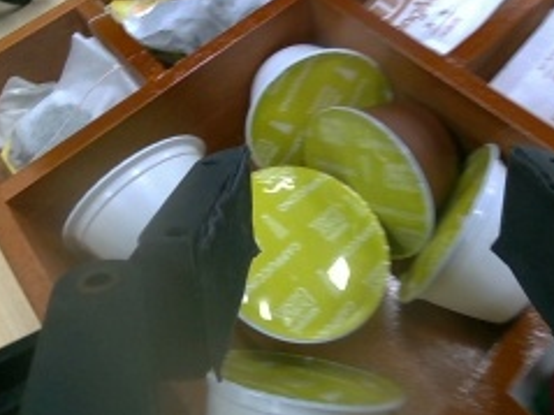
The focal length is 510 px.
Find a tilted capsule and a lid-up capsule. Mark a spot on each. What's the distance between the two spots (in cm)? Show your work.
Tilted capsule: at (460, 249), depth ~ 12.5 cm
Lid-up capsule: at (316, 253), depth ~ 14.1 cm
Difference across the image ~ 3.7 cm
Depth difference = 14.1 - 12.5 = 1.6 cm
Total distance = sqrt(difference across the image**2 + depth difference**2) = sqrt(3.7**2 + 1.6**2) = 4.0 cm
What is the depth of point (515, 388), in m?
0.107
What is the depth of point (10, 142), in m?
0.180
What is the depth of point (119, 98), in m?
0.174
